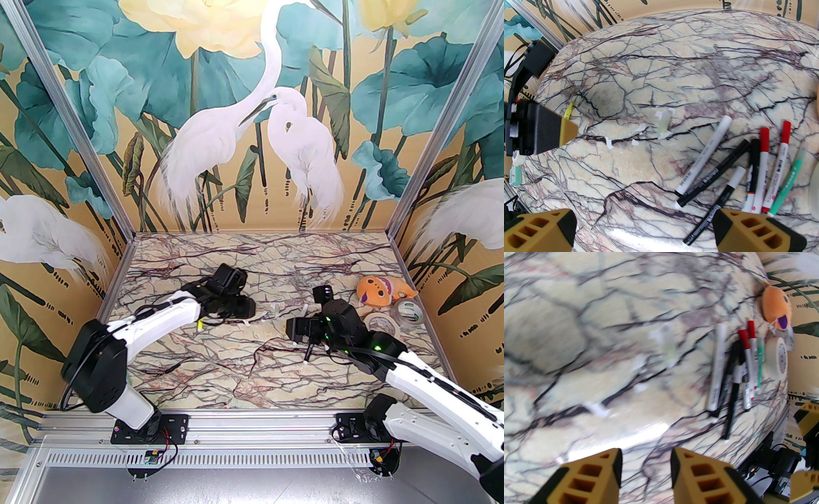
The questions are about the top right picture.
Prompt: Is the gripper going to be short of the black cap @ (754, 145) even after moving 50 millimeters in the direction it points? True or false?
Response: true

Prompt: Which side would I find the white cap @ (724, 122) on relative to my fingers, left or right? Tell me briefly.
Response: Right!

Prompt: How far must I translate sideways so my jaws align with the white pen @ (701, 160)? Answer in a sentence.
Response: It comes to 77 millimeters right.

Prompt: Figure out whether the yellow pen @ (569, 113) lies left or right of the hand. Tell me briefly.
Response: Hmm, left.

